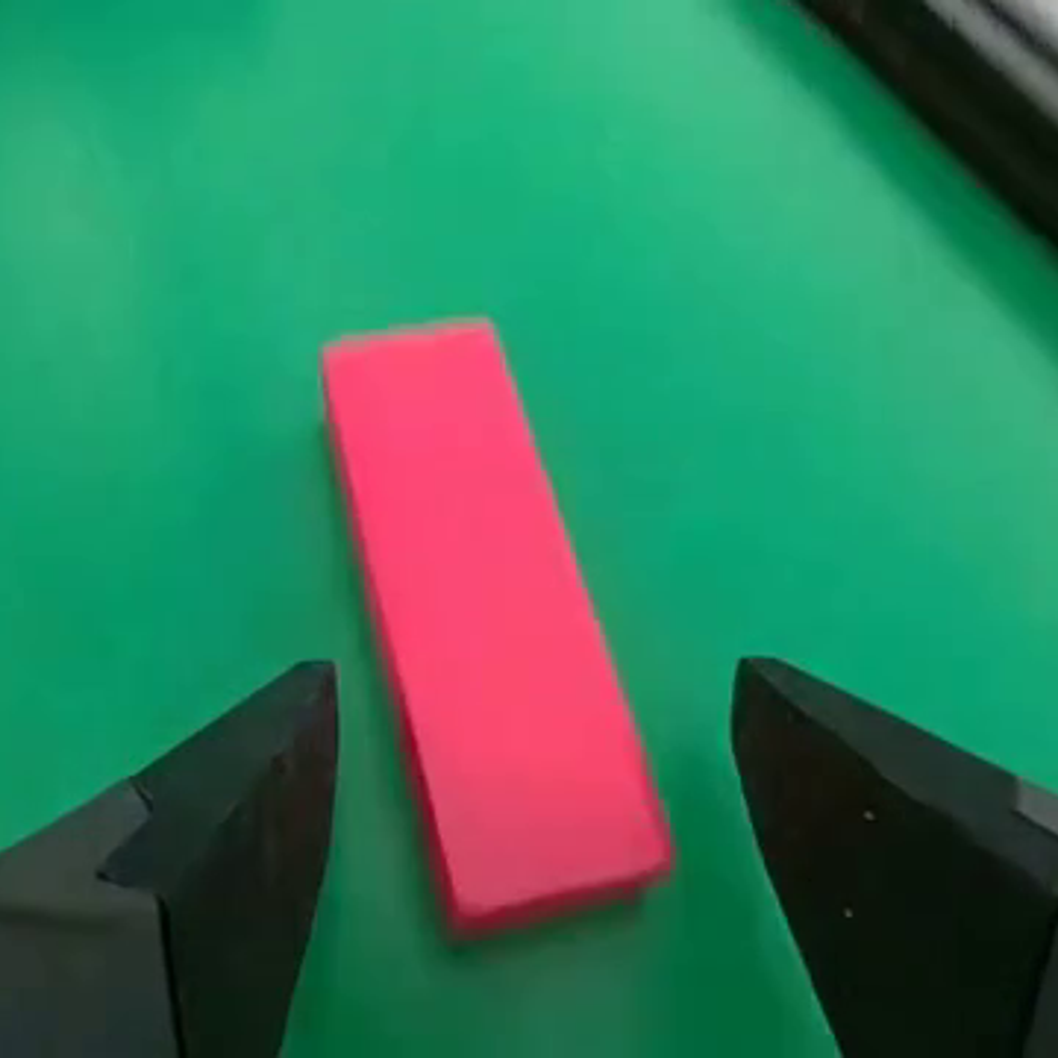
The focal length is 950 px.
Operator: open gripper how much for the bar (cm)?
Robot: 2.6 centimeters.
Operator: Could you tell me how long the bar is in the real world (cm)?
Robot: 7.9 centimeters.
